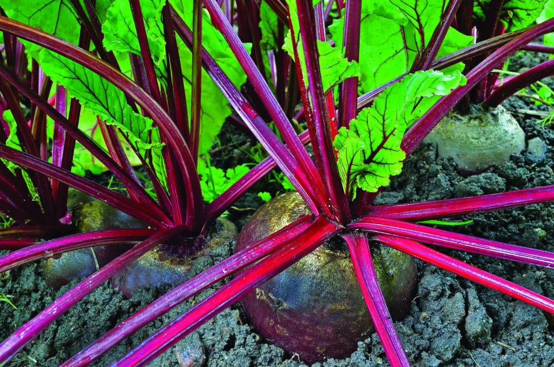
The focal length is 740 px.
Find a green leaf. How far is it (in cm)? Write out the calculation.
Pixel: (387, 129)
Edges: (343, 184), (437, 71)
Size in pixels = √((437 − 343)² + (184 − 71)²) = 147 px
Physical size ≈ 7.0 cm
Distance = focal length × physical size / size in pixels = 740 × 7.0 / 147 = 35.2 cm
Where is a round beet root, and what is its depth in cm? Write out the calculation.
Pixel: (320, 290)
Edges: (235, 249), (397, 319)
Size in pixels = √((397 − 235)² + (319 − 249)²) = 176 px
Physical size ≈ 9.5 cm
Distance = focal length × physical size / size in pixels = 740 × 9.5 / 176 = 39.9 cm
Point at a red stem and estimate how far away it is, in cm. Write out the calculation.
Pixel: (253, 122)
Edges: (171, 12), (318, 211)
Size in pixels = √((318 − 171)² + (211 − 12)²) = 247 px
Physical size ≈ 13.6 cm
Distance = focal length × physical size / size in pixels = 740 × 13.6 / 247 = 40.7 cm
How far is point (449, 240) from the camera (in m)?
0.360
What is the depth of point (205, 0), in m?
0.384
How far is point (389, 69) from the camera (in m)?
0.426
